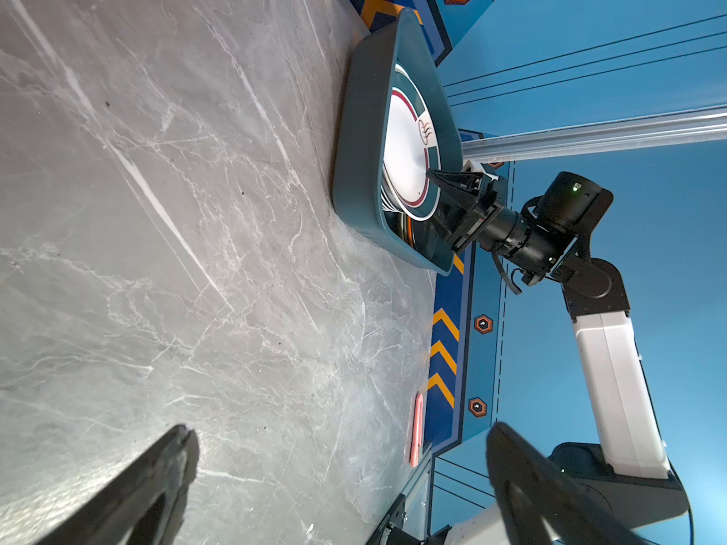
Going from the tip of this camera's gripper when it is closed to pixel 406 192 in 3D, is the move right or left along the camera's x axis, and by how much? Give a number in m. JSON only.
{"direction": "right", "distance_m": 0.068}

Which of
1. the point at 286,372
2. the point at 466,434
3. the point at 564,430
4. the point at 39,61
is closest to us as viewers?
the point at 39,61

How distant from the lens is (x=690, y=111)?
0.616 meters

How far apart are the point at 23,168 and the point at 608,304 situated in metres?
0.525

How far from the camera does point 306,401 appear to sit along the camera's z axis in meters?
0.344

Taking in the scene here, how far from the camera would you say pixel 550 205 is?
420 millimetres

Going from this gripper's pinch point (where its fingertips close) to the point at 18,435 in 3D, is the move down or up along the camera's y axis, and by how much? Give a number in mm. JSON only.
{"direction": "down", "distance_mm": 26}

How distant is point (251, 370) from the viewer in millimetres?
268

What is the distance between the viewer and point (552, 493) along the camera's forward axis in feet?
0.242

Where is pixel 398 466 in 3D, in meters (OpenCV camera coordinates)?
(0.068, 0.368, 0.633)

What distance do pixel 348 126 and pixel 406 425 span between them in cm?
56.3

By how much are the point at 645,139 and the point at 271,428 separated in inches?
33.54

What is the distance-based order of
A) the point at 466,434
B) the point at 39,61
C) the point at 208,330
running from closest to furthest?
the point at 39,61 → the point at 208,330 → the point at 466,434

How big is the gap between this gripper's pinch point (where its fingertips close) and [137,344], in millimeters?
162

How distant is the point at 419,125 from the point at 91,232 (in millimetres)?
439

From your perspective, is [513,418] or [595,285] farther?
[513,418]

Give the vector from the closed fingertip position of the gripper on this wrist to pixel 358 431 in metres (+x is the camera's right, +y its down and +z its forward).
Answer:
(-0.002, 0.173, 0.367)

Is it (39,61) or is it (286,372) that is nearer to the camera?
(39,61)

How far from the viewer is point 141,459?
7.0 cm

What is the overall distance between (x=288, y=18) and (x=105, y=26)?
0.552 ft

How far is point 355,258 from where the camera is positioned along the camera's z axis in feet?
1.363

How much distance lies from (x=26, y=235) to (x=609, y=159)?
3.022 feet

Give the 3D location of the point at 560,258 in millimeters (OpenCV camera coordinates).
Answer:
(258, -18, 427)

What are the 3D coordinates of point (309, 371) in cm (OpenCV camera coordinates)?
(-6.3, 10.5, 34.4)

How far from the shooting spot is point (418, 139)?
1.582 ft

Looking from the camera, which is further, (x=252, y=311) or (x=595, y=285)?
(x=595, y=285)

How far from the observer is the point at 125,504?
2.32 inches
